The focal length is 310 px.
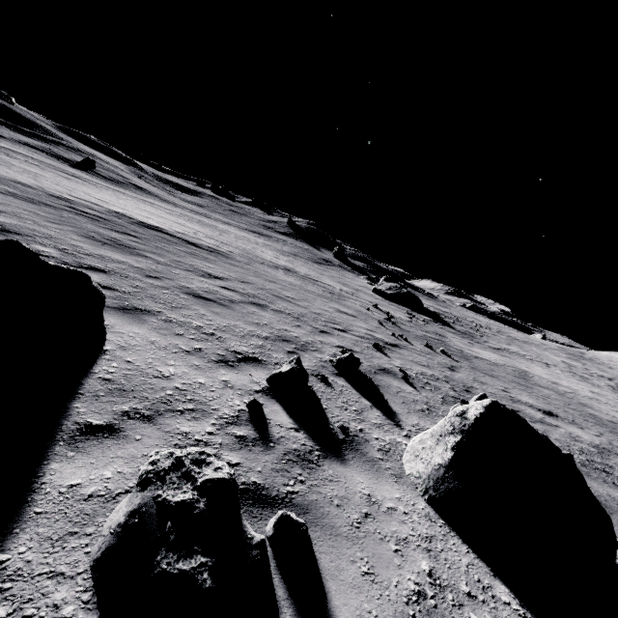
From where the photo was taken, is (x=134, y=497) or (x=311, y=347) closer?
(x=134, y=497)

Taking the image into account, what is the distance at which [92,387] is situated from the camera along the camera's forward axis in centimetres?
310

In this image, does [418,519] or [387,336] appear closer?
[418,519]

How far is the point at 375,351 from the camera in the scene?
9.24 metres

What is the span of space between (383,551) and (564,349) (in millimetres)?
79284

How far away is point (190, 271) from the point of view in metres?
9.82

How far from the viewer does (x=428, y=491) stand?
3.53m

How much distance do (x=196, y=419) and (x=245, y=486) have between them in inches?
37.0

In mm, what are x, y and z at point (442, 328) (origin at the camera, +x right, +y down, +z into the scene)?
(11767, 1742, 27188)

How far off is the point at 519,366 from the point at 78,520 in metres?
23.4

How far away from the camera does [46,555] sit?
1685 millimetres

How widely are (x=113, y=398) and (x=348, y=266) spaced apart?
5928 cm

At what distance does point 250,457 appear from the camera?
305 cm

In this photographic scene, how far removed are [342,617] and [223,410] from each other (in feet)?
7.12

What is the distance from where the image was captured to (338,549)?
2451mm

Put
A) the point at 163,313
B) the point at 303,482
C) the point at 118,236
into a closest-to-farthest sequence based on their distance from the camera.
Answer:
the point at 303,482
the point at 163,313
the point at 118,236

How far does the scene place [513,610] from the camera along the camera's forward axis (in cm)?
256

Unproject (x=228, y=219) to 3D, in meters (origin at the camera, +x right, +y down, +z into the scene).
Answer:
(-15.79, -17.50, 60.53)

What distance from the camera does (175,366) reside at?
412cm

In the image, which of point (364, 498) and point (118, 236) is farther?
point (118, 236)

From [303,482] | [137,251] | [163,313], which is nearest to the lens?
[303,482]

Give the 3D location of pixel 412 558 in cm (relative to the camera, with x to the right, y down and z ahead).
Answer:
(89, 215, 266)

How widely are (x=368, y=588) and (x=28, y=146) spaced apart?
50.2 m
